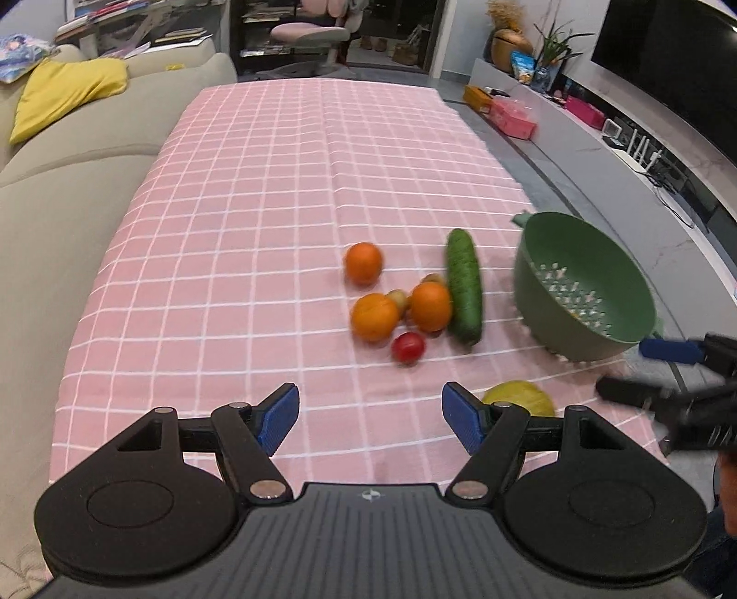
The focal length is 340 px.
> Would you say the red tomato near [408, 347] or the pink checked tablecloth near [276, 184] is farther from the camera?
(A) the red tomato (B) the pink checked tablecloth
B
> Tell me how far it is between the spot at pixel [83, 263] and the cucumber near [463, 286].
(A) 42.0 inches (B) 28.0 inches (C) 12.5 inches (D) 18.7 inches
D
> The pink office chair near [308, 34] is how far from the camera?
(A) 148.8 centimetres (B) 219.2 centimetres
A
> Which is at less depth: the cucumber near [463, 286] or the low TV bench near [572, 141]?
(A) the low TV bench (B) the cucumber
B
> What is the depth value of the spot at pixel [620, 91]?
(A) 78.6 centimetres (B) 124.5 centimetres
B
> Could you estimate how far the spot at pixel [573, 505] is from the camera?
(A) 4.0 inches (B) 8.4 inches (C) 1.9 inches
C
